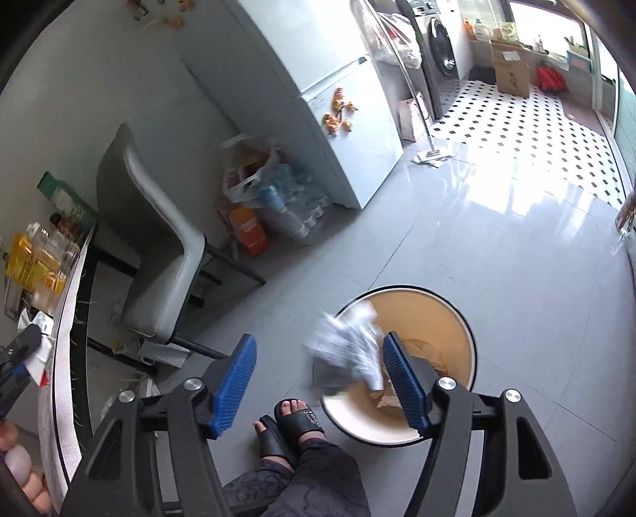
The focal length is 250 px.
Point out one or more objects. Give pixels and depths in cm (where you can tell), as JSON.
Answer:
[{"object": "round cream bin", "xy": [433, 314], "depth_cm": 35.1}, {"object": "crumpled printed paper", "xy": [348, 348]}, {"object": "grey chair", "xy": [159, 247], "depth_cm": 81.7}, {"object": "white fridge", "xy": [338, 100], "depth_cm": 68.7}]

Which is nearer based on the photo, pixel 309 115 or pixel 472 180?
pixel 309 115

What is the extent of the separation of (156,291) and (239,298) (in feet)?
1.490

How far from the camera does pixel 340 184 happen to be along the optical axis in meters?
0.935

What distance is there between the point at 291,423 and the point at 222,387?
2.192 ft

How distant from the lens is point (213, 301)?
1155mm

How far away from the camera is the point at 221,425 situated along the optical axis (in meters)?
0.067

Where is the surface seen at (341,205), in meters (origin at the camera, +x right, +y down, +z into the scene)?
(0.110, -0.312, 1.100)

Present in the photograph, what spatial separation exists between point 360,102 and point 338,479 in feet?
3.714

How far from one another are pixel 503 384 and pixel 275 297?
899 millimetres

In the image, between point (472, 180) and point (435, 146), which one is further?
point (435, 146)

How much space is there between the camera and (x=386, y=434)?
0.958 feet

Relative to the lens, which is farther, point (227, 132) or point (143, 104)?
point (227, 132)

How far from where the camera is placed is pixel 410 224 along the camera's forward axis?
89.9 cm

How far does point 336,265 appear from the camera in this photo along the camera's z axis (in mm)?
954

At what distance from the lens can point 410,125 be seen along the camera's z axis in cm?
104.9

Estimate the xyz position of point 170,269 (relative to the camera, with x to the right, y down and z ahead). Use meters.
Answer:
(-0.474, -0.011, 0.683)

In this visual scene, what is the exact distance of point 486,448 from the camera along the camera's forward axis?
0.054 m
